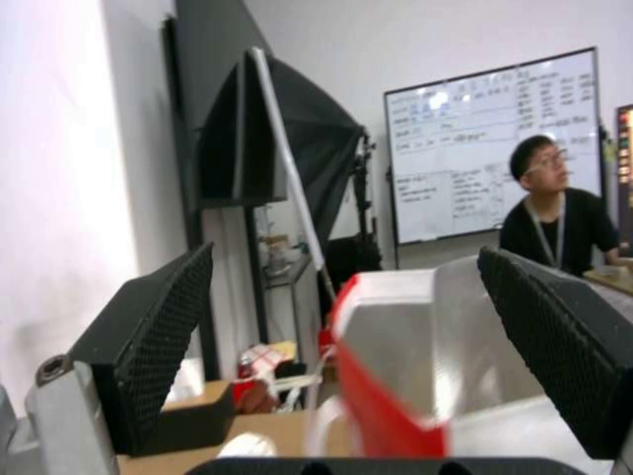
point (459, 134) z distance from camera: 2299 mm.
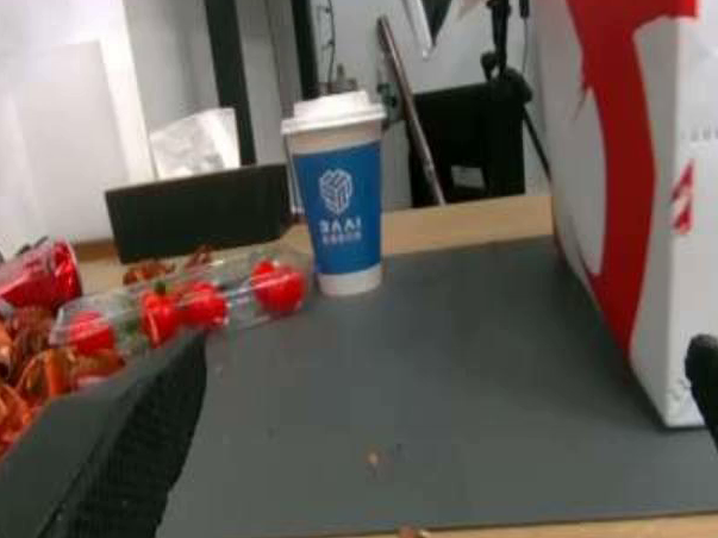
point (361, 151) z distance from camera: 482 mm.
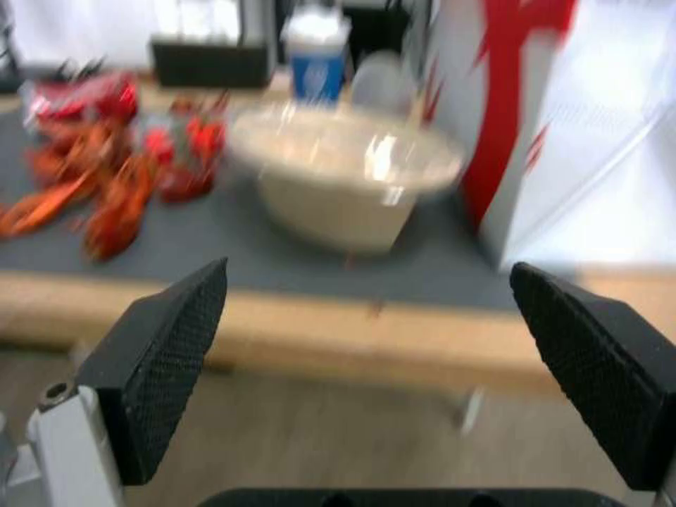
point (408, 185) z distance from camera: 235 mm.
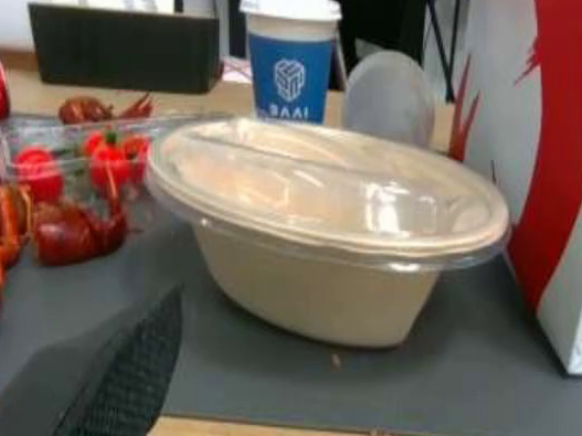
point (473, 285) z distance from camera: 352 mm.
